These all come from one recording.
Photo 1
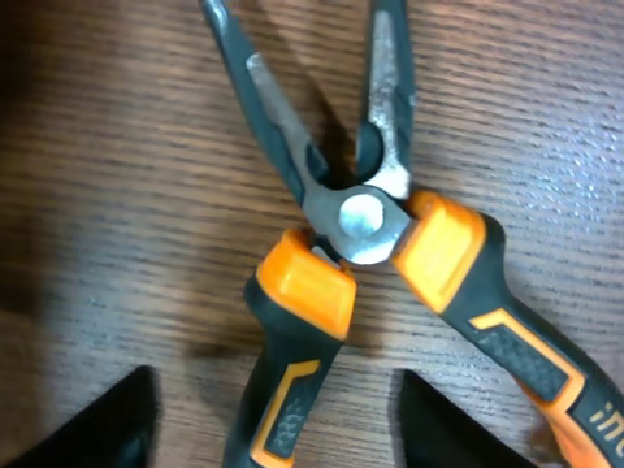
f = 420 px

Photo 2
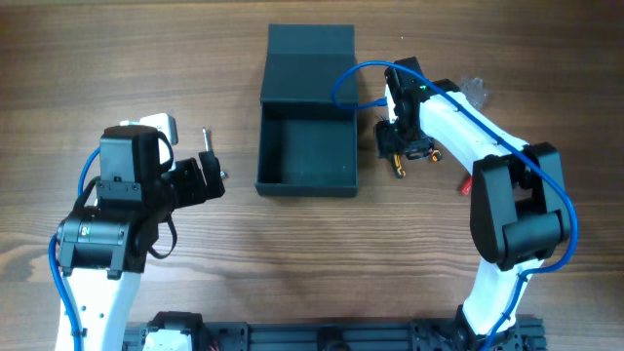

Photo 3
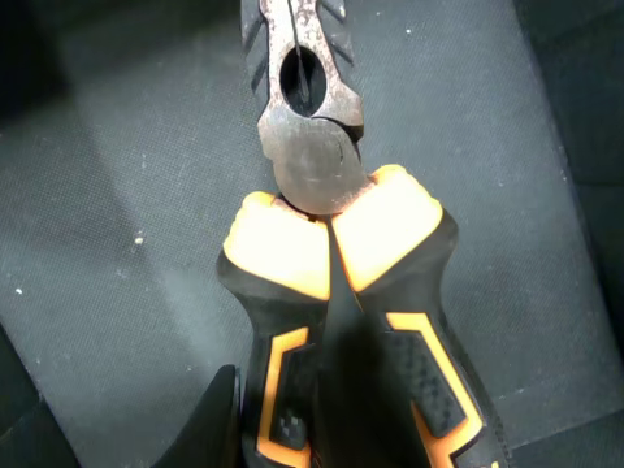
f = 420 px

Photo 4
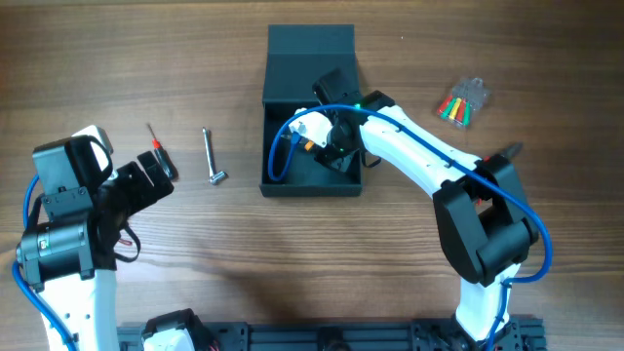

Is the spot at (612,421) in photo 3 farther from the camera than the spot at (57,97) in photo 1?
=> Yes
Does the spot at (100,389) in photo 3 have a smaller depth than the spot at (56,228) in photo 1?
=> No
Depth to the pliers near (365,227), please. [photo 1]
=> 0.080 m
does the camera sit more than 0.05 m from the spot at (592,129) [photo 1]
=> Yes
